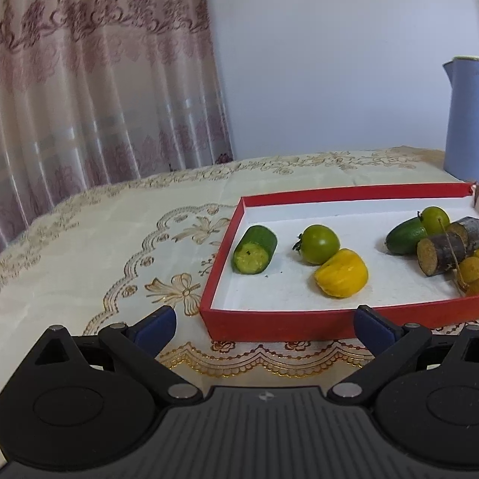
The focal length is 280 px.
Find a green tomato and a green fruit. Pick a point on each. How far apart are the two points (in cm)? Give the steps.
Green tomato: at (319, 242), depth ≈ 23.4 cm
Green fruit: at (402, 241), depth ≈ 23.3 cm
Offset in the image plane ≈ 7.8 cm
Depth offset = 23.4 - 23.3 = 0.1 cm
Total distance = √(offset in the image plane² + depth offset²) = √(7.8² + 0.1²) = 7.8 cm
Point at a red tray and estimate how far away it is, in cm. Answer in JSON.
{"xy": [398, 286], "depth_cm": 21.1}
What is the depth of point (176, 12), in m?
0.84
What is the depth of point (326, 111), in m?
1.05
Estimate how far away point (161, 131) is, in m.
0.99
